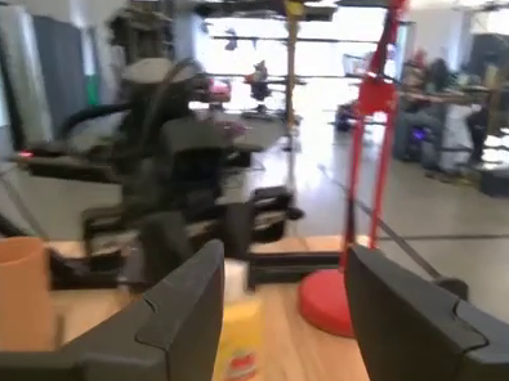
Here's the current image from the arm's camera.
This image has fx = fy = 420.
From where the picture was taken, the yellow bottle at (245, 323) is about 27 centimetres away.
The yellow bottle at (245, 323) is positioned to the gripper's left.
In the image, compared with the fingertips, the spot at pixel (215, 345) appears lower.
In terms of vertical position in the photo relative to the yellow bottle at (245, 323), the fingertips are further up.
